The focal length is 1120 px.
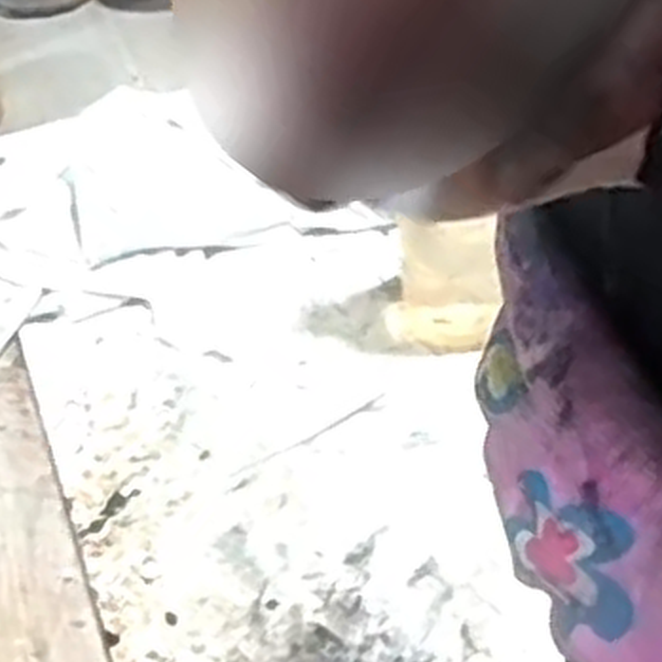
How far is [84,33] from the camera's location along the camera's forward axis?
1.07 m

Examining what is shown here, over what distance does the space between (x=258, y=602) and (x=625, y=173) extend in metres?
0.41

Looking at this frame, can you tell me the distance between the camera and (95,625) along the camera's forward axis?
1.850ft

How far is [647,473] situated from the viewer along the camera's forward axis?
21.8cm

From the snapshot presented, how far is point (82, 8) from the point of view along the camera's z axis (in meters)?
1.11

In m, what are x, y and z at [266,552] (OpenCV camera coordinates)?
(-0.033, 0.115, 0.589)

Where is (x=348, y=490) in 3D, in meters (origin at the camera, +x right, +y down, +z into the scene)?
(0.010, 0.088, 0.621)

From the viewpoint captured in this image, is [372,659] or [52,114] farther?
[52,114]

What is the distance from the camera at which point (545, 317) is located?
9.40 inches

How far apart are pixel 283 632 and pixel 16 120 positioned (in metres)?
0.59

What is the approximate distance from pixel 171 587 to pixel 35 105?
0.55 metres

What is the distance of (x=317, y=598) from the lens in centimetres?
56.3

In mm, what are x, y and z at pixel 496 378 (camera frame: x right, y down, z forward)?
(38, 11, 257)

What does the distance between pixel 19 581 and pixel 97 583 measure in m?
0.04

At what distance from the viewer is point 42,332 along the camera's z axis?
0.74m

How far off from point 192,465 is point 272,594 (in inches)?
4.11

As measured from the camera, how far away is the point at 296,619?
554 millimetres

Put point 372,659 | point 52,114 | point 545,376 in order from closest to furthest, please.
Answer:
point 545,376 → point 372,659 → point 52,114

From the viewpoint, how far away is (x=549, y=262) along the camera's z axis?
242 millimetres

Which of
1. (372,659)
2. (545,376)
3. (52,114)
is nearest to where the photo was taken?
(545,376)

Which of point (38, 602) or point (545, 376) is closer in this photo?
point (545, 376)

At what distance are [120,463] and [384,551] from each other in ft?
0.54
